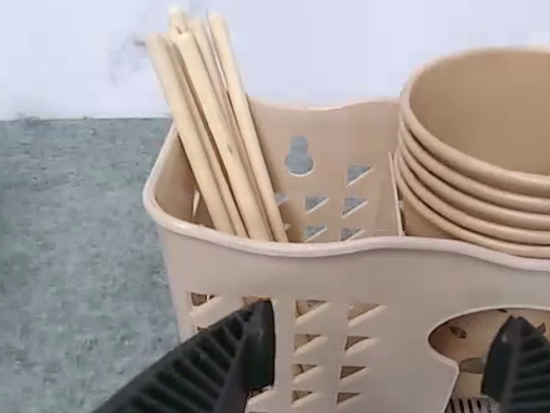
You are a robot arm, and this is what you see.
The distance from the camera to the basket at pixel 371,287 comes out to 0.159 meters.
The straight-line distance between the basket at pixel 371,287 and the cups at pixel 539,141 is 0.090 meters.
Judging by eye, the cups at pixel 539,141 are 0.196 meters from the camera.
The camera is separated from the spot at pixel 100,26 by 0.454 meters.
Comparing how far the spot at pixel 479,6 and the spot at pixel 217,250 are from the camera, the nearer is the spot at pixel 217,250.
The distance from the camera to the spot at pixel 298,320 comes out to 0.172 meters.
